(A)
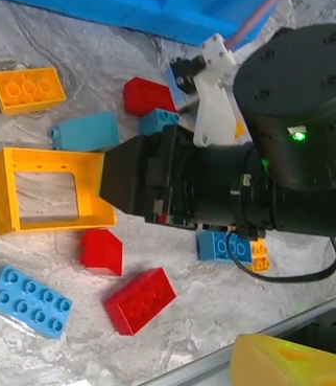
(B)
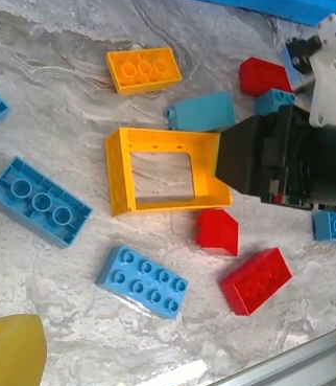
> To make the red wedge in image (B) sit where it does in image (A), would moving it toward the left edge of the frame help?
Yes
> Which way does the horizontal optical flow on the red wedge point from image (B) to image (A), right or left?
Left
